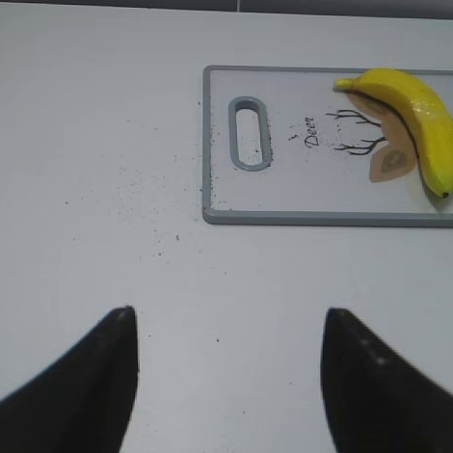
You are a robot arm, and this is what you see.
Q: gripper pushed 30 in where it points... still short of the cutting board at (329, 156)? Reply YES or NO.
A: NO
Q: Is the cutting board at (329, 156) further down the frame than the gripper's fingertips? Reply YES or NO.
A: NO
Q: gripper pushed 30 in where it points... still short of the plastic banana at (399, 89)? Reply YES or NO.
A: NO
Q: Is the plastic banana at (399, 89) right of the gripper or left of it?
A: right
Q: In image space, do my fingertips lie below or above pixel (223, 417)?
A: above
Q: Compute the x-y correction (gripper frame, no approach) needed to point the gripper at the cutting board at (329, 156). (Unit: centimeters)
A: right 10.0 cm, down 3.3 cm
